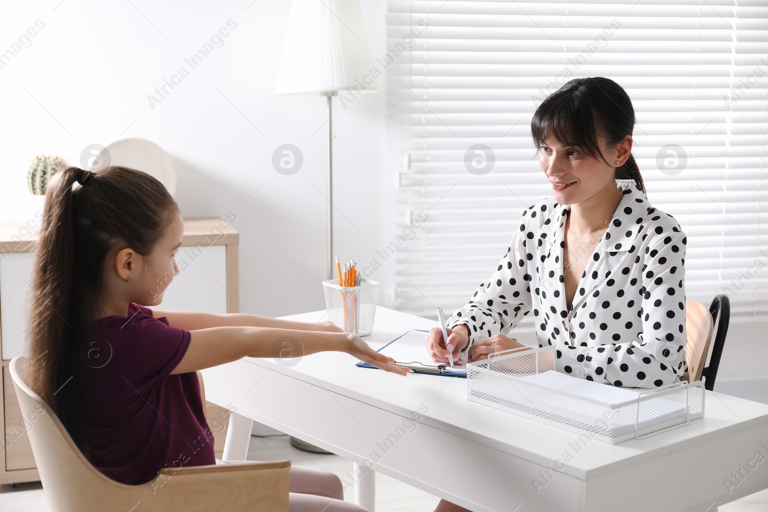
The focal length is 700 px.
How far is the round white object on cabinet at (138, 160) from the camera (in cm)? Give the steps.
Opposite edges: (94, 160), (176, 190)
True size ≈ 32.3 cm
Size in the image = √((176 − 94)² + (190 − 160)²) = 87 px
Depth = focal length × true size / size in the image = 700 × 32.3 / 87 = 259.9 cm
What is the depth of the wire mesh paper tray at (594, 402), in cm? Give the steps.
Opposite edges: (468, 363), (702, 417)
True size ≈ 39.5 cm
Size in the image = √((702 − 468)² + (417 − 363)²) = 240 px
Depth = focal length × true size / size in the image = 700 × 39.5 / 240 = 115.2 cm
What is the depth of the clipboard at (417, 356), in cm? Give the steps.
Opposite edges: (391, 341), (466, 377)
True size ≈ 17.8 cm
Size in the image = √((466 − 391)² + (377 − 341)²) = 83 px
Depth = focal length × true size / size in the image = 700 × 17.8 / 83 = 150.1 cm
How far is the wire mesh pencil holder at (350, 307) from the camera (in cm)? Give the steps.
Opposite edges: (361, 278), (361, 336)
True size ≈ 13.7 cm
Size in the image = 336 − 278 = 58 px
Depth = focal length × true size / size in the image = 700 × 13.7 / 58 = 165.3 cm
